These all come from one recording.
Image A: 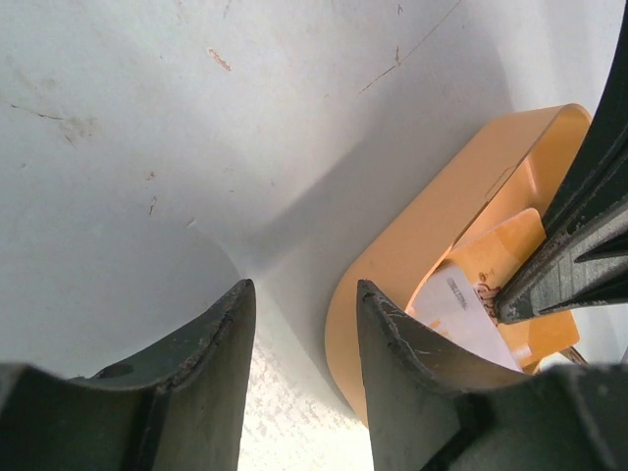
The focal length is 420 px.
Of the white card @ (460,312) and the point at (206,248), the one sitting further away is the white card @ (460,312).
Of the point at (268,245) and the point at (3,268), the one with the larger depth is the point at (268,245).
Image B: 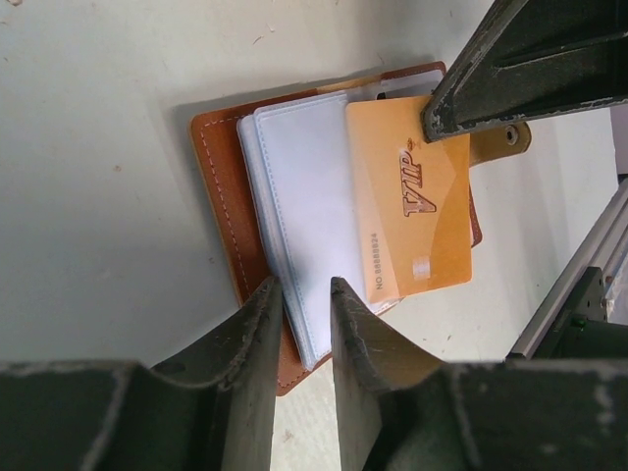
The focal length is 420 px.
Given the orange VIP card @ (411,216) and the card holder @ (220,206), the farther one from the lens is the orange VIP card.
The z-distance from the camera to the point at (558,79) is 6.5in.
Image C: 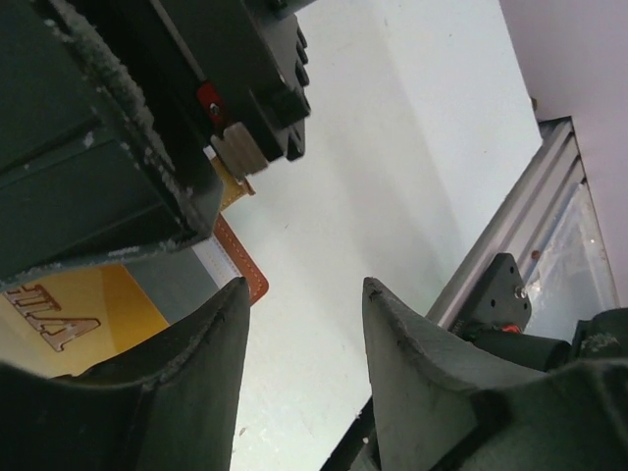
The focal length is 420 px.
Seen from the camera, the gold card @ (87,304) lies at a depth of 5.3in.
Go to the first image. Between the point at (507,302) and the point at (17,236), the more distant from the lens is the point at (507,302).
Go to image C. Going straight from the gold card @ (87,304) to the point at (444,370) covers 4.5in.
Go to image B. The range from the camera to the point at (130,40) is 4.8in.
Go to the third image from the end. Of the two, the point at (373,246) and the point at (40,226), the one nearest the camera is the point at (40,226).
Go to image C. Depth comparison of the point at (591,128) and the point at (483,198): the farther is the point at (591,128).
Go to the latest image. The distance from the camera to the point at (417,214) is 11.2in.
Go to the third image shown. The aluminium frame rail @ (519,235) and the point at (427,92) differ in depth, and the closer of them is the point at (427,92).
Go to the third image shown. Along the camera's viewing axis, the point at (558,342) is 10.3in out.
